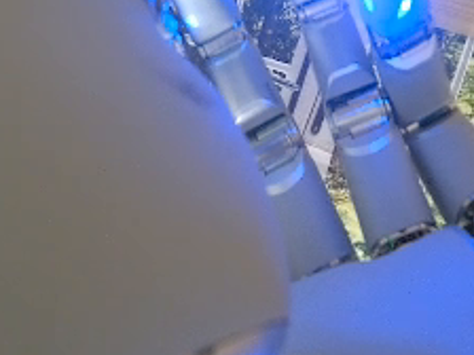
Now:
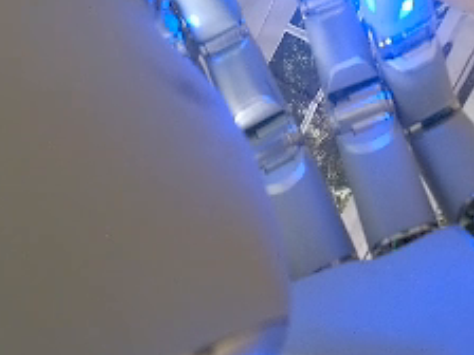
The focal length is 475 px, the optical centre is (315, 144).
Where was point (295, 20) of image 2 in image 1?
hidden
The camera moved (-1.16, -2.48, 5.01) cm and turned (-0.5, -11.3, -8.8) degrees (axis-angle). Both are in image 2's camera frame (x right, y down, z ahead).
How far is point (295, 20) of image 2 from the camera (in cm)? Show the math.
In image 1: hidden, so can't triangulate
Depth: about 70.2 cm
